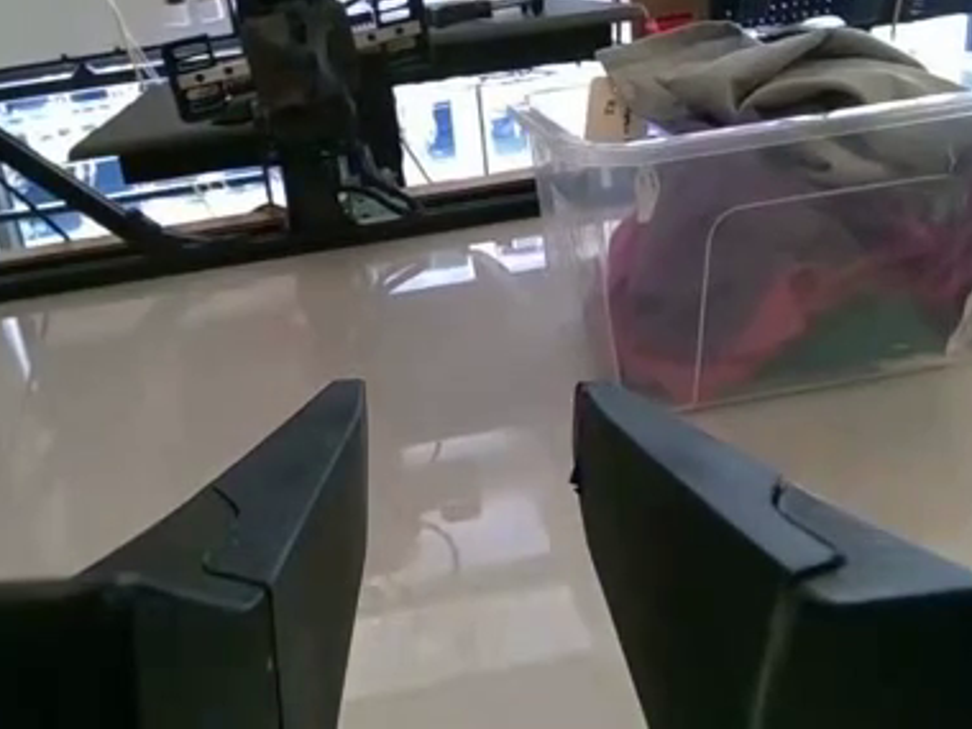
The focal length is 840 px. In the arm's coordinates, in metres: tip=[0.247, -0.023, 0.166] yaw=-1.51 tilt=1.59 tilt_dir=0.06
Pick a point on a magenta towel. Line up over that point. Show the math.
Magenta towel: pixel (796, 282)
Spot straight below the gripper: below the picture
Error right in the picture ≈ 0.174 m
Error up in the picture ≈ 0.291 m
Picture right, in the arm's axes = (cos(yaw), sin(yaw)) = (cos(-1.51), sin(-1.51)) = (0.061, -0.998)
Picture up, in the arm's axes = (-sin(yaw), cos(yaw)) = (0.998, 0.061)
Move = error right × picture right + error up × picture up = 0.174 × (0.061, -0.998) + 0.291 × (0.998, 0.061) = (0.301, -0.156) m
Target = tip + move = (0.247, -0.023) + (0.301, -0.156) = (0.548, -0.179) m
Length of the move = √(0.301² + (-0.156)²) = 0.339 m
Already lined up (within 0.02 m)? 0.339 ≥ 0.02, so no
